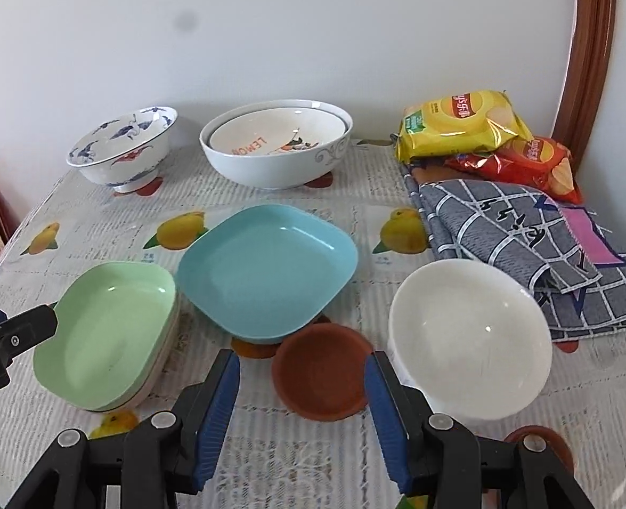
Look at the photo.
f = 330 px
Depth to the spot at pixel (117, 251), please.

It's 334 millimetres away.

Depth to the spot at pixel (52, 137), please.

It's 479 millimetres away.

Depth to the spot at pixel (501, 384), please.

It's 198 millimetres away.

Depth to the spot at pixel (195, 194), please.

It's 408 millimetres away.

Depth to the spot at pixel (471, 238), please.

It's 257 millimetres away.

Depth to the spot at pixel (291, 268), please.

It's 304 millimetres away.

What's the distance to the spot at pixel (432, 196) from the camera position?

313 millimetres or so.

